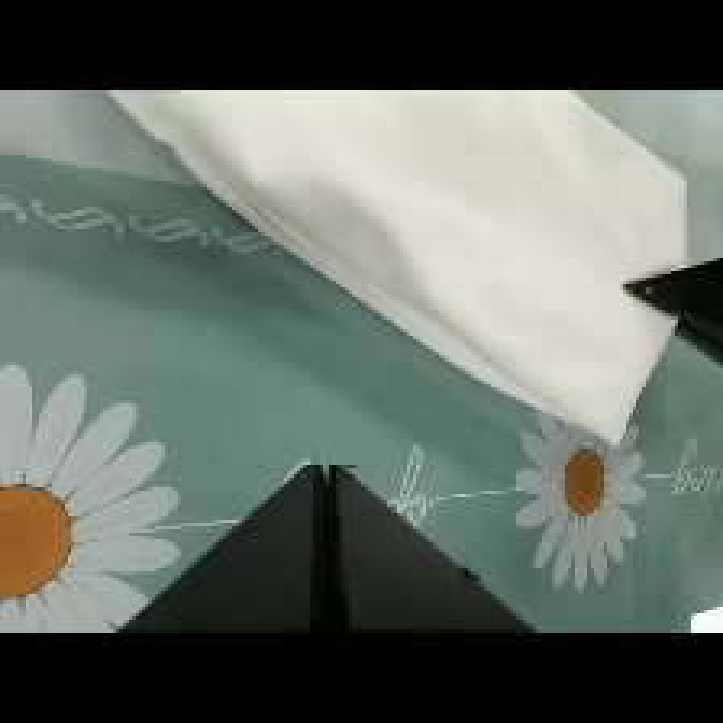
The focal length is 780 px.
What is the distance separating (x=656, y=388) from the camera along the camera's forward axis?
487 mm

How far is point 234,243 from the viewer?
31.6cm

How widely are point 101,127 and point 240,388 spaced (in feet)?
0.367

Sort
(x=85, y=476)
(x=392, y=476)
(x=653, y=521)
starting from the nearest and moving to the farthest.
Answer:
(x=85, y=476)
(x=392, y=476)
(x=653, y=521)

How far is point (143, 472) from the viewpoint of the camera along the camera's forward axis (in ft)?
0.950

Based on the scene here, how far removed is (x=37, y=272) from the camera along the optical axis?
0.270 m

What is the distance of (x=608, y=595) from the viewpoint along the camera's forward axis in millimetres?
451

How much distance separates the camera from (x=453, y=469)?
38.2 centimetres

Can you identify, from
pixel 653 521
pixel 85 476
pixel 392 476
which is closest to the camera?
pixel 85 476

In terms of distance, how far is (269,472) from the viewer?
321 millimetres

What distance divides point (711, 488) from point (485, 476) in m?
0.218

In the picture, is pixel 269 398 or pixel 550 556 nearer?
pixel 269 398

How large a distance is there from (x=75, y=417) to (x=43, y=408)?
0.012m

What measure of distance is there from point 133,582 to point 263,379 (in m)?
0.094

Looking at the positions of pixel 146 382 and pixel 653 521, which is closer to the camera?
pixel 146 382

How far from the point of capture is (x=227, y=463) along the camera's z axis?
12.21 inches

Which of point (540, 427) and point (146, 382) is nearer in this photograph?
point (146, 382)

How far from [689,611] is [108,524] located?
0.393 m

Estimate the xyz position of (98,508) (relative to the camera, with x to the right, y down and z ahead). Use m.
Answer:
(-0.086, 0.048, 0.279)

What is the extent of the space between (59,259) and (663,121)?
401 millimetres

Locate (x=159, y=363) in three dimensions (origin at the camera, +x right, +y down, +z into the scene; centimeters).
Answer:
(-6.7, -0.4, 29.5)

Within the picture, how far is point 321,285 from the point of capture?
0.341m

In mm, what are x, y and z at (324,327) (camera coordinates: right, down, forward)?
(-6, -20, 341)
